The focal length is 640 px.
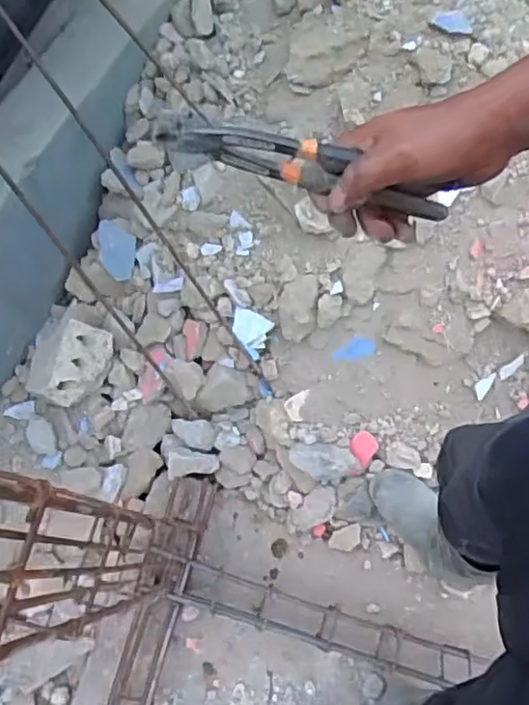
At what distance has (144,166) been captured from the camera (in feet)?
4.106

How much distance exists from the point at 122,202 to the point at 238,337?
14.78 inches

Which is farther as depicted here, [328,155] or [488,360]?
[488,360]

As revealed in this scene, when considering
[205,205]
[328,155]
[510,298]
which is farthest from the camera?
[205,205]

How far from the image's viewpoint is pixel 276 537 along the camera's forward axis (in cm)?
124.4

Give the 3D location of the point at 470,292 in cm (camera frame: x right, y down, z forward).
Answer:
(36.0, -10.5, 111.6)

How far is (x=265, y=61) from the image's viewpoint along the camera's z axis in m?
1.159

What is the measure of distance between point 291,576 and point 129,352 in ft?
1.755

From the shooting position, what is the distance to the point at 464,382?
1195 mm

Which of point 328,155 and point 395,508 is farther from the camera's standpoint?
point 395,508

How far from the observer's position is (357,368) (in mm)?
1211

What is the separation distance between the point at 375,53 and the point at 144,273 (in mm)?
595

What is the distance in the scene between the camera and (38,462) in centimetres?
125.7

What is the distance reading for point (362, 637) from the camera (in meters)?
1.151

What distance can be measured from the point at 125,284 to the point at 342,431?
0.531m

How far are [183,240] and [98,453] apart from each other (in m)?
0.465

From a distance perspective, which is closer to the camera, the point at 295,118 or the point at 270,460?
the point at 295,118

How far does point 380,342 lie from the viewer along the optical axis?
118.5 cm

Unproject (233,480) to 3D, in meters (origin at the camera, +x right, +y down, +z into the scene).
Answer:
(-0.063, 0.256, 1.279)

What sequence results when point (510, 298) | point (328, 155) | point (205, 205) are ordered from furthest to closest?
point (205, 205)
point (510, 298)
point (328, 155)

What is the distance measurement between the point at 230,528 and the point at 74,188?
713 millimetres

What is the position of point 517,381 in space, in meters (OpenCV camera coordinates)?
(0.474, 0.054, 1.196)

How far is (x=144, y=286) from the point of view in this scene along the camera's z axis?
1.294m
